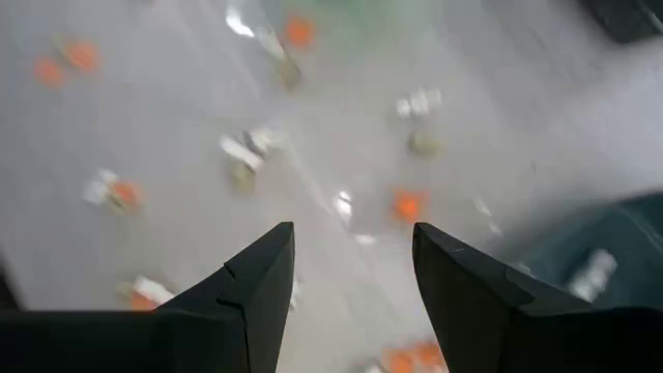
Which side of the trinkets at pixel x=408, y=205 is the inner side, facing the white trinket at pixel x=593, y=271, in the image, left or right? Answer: right
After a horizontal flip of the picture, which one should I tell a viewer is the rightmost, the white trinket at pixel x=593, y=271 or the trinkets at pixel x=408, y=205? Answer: the trinkets
